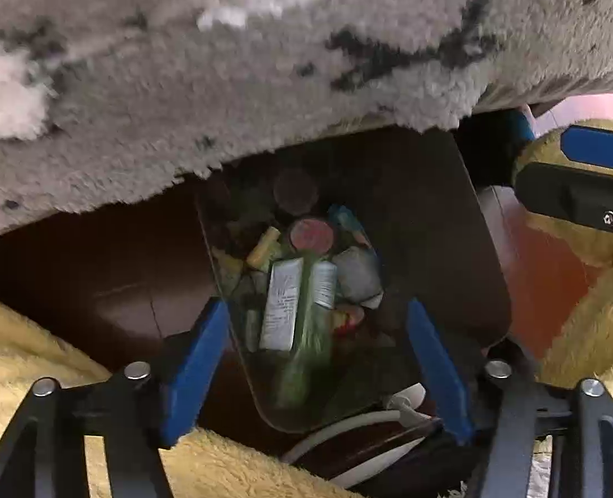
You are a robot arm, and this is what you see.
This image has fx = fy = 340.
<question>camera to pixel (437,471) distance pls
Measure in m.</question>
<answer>0.206 metres.</answer>
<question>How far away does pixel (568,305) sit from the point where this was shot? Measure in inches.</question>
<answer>21.6 inches.</answer>
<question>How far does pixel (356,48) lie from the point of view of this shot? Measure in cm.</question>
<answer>11.6 centimetres.</answer>
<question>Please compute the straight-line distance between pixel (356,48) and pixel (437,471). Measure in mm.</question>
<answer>275 millimetres.</answer>
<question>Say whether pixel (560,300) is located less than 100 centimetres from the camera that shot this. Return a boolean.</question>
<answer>True</answer>
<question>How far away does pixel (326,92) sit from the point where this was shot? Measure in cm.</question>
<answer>14.2 centimetres.</answer>
